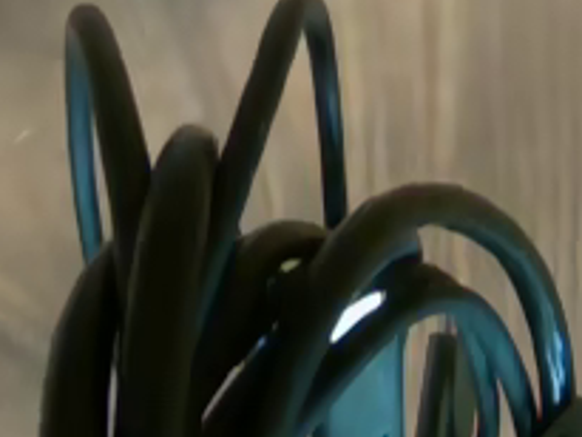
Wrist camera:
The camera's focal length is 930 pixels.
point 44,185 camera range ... 273 millimetres
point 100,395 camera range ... 82 millimetres
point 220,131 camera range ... 287 millimetres
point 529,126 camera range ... 356 millimetres
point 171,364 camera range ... 81 millimetres
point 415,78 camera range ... 307 millimetres
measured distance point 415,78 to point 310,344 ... 218 millimetres
